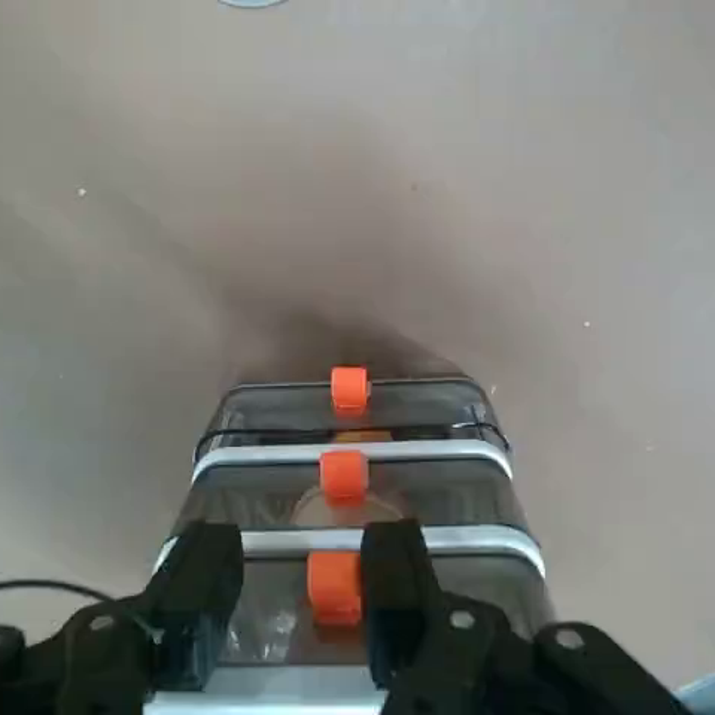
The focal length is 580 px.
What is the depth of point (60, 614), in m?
0.366
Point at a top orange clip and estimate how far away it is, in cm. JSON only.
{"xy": [335, 586], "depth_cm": 16.3}
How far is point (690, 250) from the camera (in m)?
0.241
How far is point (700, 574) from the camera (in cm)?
32.4
